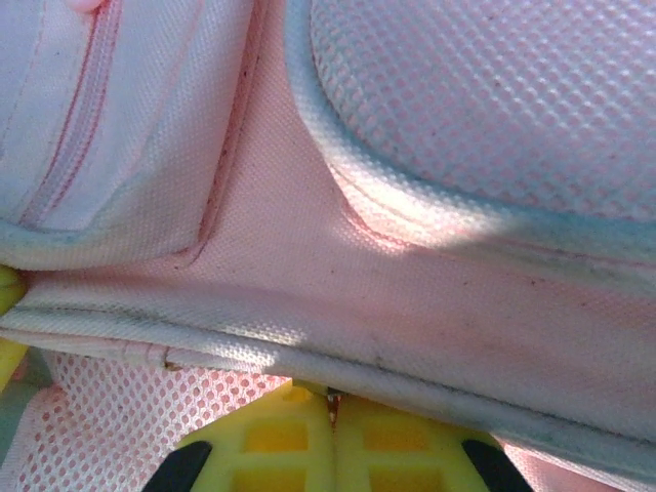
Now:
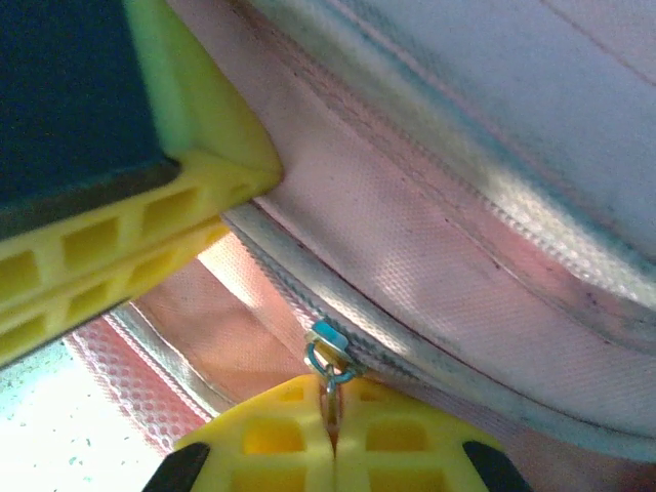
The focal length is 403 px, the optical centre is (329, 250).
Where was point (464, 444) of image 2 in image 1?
on the gripper
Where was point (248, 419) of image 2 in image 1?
on the gripper
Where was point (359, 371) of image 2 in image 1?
moved
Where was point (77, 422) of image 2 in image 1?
out of view
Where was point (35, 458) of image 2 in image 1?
out of view
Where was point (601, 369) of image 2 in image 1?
out of view
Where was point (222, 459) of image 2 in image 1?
on the gripper
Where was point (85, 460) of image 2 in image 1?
out of view
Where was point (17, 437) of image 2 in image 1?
out of view
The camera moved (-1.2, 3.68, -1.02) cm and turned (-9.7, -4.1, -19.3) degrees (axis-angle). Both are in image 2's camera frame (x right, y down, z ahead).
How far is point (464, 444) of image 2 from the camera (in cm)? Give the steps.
Same point in image 1: it moves with the camera, so can't triangulate
Depth ≈ 6.2 cm
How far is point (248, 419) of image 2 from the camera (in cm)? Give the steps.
Same point in image 1: it moves with the camera, so can't triangulate
Depth ≈ 7.1 cm
